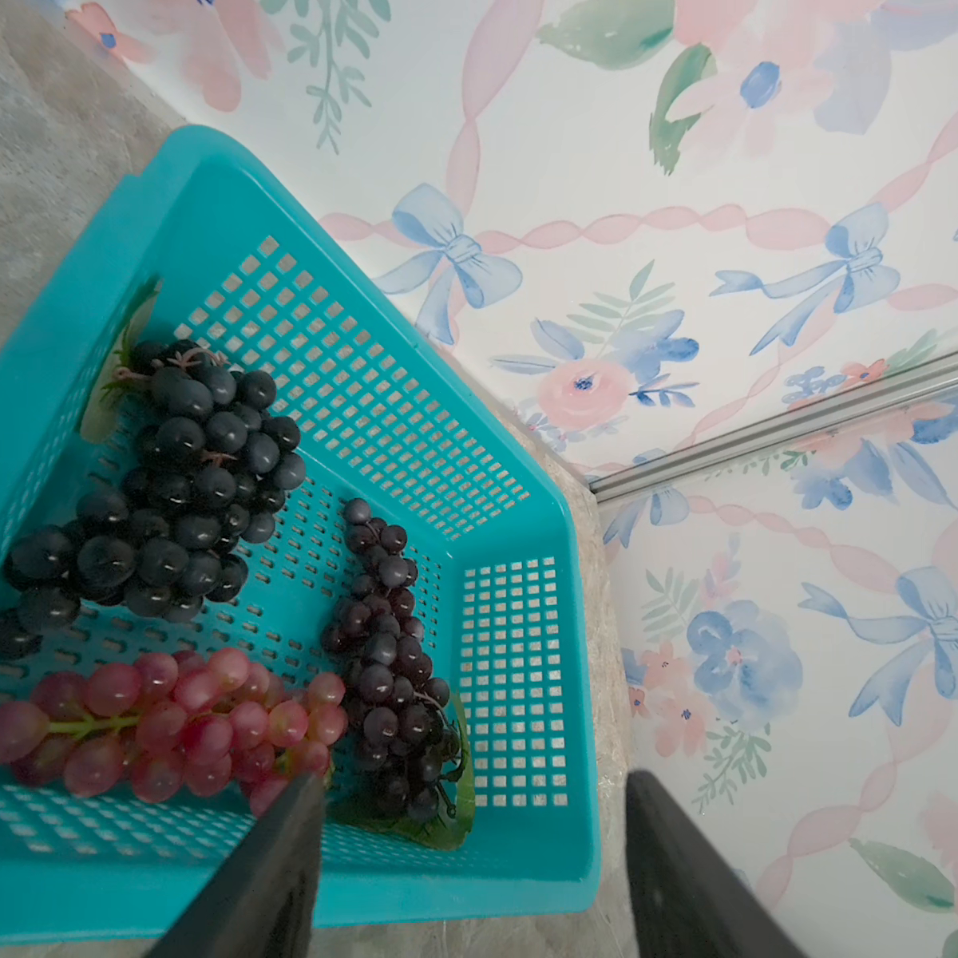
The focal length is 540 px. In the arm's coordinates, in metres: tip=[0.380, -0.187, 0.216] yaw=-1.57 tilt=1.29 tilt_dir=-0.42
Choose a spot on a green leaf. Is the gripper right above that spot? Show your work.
Green leaf: at (612, 34)
Going straight down, the gripper lands at: (111, 829)
Offset right in the picture ~ 0.073 m
Offset up in the picture ~ 0.422 m
Picture right, in the arm's axes = (cos(yaw), sin(yaw)) = (cos(-1.57), sin(-1.57)) = (0.001, -1.000)
Picture up, in the arm's axes = (-sin(yaw), cos(yaw)) = (1.000, 0.001)
Move = offset right * picture right + offset up * picture up = 0.073 * (0.001, -1.000) + 0.422 * (1.000, 0.001) = (0.422, -0.073) m
New position = tip + move = (0.380, -0.187) + (0.422, -0.073) = (0.802, -0.260) m
Distance to move = sqrt(0.422**2 + (-0.073)**2) = 0.428 m
Lined up (within 0.02 m)? 0.428 >= 0.02, so no
